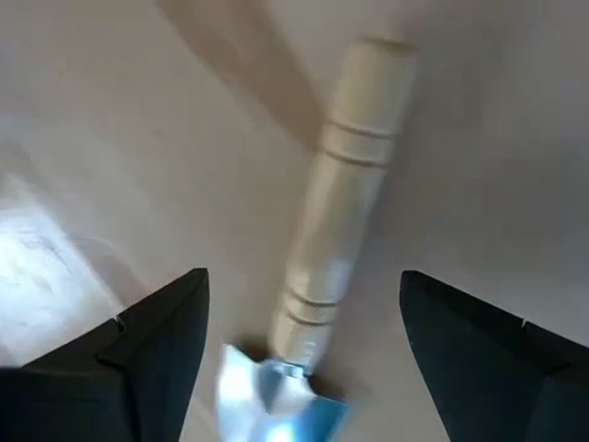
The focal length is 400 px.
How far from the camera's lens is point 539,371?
6.2 centimetres

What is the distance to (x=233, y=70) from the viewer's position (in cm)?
11.8

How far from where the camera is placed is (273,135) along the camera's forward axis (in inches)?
4.75

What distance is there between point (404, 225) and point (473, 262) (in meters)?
0.021

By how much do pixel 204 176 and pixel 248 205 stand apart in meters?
0.018

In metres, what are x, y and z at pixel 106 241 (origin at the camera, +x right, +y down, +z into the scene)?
(-0.075, 0.008, 0.153)

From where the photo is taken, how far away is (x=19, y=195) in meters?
0.160

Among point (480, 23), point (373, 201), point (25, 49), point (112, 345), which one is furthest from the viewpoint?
point (25, 49)

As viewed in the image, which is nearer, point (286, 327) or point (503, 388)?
point (503, 388)

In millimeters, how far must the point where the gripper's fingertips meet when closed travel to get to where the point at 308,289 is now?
7

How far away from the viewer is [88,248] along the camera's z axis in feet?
0.514

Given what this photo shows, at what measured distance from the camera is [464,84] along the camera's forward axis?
0.102 metres

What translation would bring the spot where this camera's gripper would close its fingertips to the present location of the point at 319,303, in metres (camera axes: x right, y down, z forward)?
(0.004, 0.004, 0.008)

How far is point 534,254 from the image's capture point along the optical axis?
0.109m

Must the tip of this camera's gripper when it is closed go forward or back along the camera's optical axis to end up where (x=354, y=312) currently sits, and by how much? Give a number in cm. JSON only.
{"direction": "forward", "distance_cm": 2.0}

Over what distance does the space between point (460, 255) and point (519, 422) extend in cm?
5.5

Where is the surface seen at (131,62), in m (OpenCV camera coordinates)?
(-0.054, -0.052, 0.127)

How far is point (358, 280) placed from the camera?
0.414 ft

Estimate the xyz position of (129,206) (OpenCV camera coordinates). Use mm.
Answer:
(-62, -5, 145)

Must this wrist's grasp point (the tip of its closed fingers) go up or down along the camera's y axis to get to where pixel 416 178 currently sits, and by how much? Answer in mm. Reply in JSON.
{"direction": "up", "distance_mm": 32}

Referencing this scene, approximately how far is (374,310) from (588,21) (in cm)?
9.0

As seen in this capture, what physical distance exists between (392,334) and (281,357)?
0.119 ft

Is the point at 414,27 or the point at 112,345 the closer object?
the point at 112,345

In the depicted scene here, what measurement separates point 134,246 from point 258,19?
0.303 ft

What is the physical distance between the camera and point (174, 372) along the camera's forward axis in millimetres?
77

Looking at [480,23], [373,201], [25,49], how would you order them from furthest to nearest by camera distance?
1. [25,49]
2. [373,201]
3. [480,23]

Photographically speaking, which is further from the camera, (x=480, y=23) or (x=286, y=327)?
(x=286, y=327)
